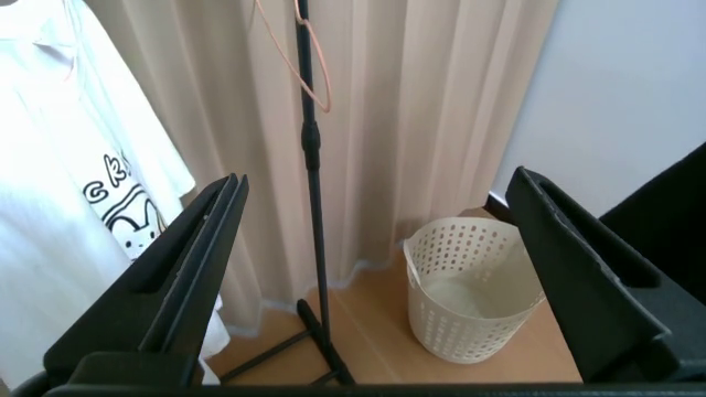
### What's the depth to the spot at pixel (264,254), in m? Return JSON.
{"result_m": 1.097}

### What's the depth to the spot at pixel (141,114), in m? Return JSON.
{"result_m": 0.617}

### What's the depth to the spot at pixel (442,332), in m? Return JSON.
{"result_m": 0.999}

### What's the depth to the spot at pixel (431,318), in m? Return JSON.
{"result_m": 0.987}

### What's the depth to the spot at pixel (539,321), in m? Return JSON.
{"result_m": 1.250}

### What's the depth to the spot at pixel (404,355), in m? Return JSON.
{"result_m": 1.157}

